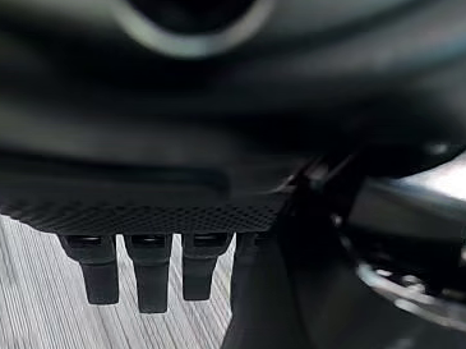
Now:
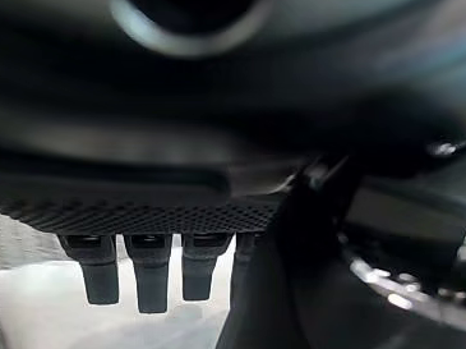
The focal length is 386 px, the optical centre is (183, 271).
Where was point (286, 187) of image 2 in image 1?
on the gripper
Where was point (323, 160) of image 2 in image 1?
on the gripper
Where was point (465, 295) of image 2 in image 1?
on the gripper
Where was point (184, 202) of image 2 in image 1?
on the gripper
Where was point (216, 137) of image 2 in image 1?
on the gripper
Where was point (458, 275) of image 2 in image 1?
on the gripper
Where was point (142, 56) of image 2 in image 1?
on the gripper
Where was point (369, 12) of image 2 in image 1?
on the gripper
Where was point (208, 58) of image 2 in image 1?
on the gripper
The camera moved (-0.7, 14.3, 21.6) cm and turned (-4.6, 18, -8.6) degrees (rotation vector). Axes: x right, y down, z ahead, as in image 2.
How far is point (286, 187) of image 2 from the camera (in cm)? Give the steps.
Match in image 1: it moves with the camera, so can't triangulate
Depth ≈ 7.2 cm
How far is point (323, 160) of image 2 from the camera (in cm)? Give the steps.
Match in image 1: it moves with the camera, so can't triangulate
Depth ≈ 6.1 cm
